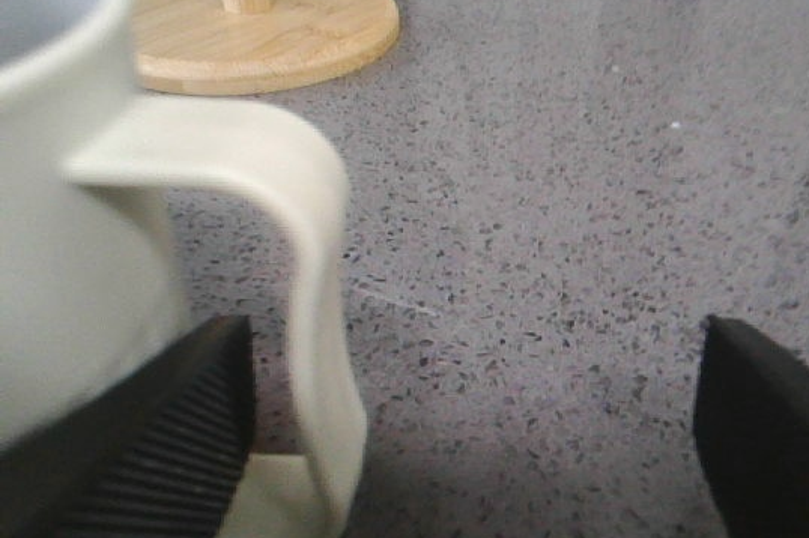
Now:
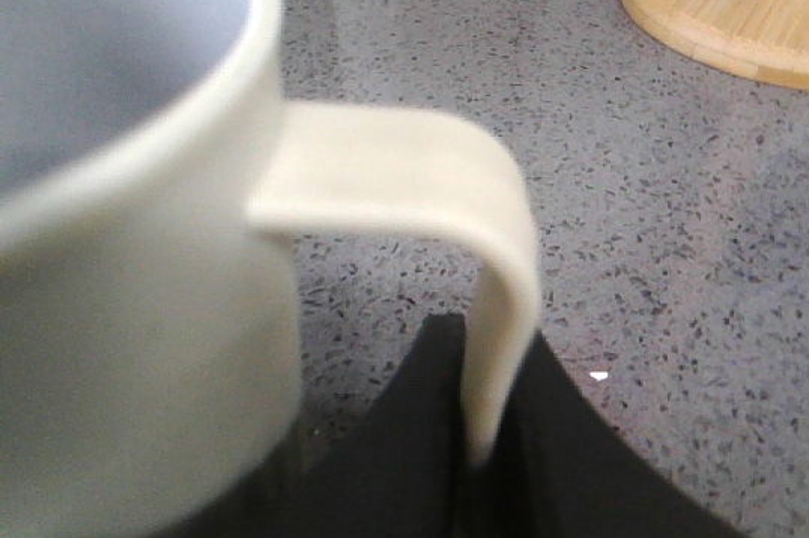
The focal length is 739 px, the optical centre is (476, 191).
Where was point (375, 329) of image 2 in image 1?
out of view
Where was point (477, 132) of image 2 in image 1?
out of view
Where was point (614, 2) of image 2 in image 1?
hidden
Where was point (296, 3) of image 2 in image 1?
out of view
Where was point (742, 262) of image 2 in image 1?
out of view
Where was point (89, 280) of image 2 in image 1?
out of view
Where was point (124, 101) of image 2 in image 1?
out of view
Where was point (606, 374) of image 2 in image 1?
out of view
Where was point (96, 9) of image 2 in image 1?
out of view
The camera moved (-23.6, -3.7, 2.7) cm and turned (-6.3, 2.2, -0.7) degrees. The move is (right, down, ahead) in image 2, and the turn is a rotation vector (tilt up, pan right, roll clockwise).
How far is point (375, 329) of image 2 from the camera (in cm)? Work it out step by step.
Same point in image 1: out of view, so can't triangulate
Depth by eye ≈ 16.2 cm
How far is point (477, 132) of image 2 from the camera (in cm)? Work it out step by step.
Same point in image 1: out of view, so can't triangulate
Depth by eye ≈ 8.7 cm
